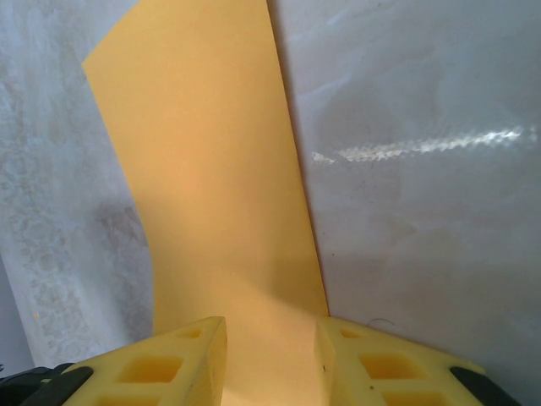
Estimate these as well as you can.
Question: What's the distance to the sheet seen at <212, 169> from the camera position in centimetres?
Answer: 10.7 cm

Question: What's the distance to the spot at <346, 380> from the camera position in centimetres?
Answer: 6.1 cm

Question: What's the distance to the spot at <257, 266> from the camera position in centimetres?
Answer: 10.4 cm

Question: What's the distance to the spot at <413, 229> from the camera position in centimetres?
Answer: 6.9 cm

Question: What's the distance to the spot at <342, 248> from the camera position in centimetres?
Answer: 8.2 cm

